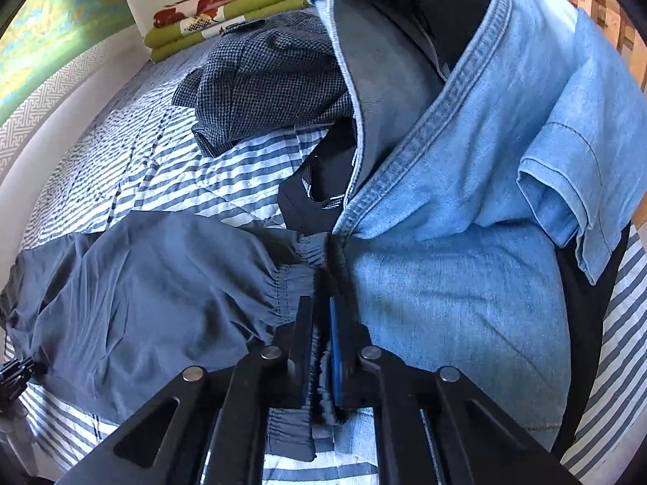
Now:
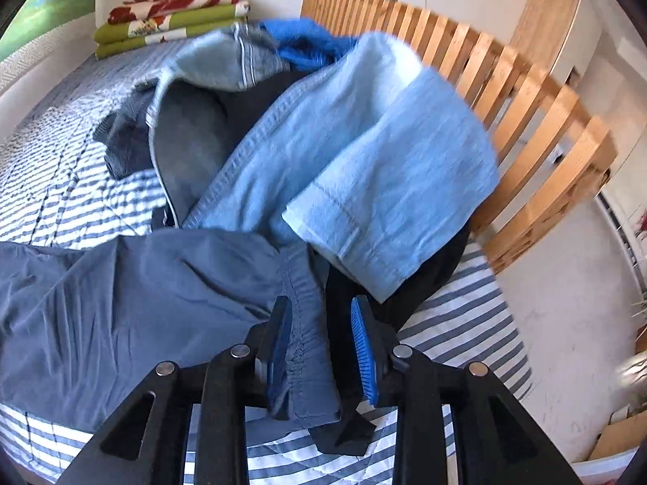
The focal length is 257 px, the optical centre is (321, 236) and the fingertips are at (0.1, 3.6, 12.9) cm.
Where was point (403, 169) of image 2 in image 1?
[613, 115]
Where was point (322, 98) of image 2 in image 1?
[530, 19]
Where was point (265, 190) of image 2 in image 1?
[499, 128]
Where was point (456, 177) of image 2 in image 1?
[642, 132]
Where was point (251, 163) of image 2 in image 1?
[481, 84]
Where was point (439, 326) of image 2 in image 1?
[617, 333]
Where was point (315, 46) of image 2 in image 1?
out of view
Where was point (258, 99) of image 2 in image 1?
[451, 10]
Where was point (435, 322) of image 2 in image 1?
[617, 326]
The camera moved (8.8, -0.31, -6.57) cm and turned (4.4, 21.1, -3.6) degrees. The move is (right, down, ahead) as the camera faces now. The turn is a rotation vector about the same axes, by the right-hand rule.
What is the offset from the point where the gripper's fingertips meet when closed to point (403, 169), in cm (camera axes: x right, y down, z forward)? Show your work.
Match in image 1: (613, 115)
Lens distortion: too large to triangulate
Depth ≈ 18.7 cm
Right of the camera ≈ 6.3 cm
Down from the camera ≈ -5.2 cm
From the fingertips = (right, down, depth) - fingertips = (6.3, -5.2, 18.7) - (0.1, 3.6, 12.9) = (6.2, -8.8, 5.8) cm
Would the fingertips close on that exact spot? no
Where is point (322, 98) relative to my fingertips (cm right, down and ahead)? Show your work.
Match in image 1: (530, 19)
Lens distortion: too large to triangulate
Depth ≈ 17.4 cm
Right of the camera ≈ 0.1 cm
Down from the camera ≈ -10.4 cm
From the fingertips = (right, down, depth) - fingertips = (0.1, -10.4, 17.4) - (0.1, 3.6, 12.9) = (0.0, -14.0, 4.5) cm
Would the fingertips close on that exact spot? no
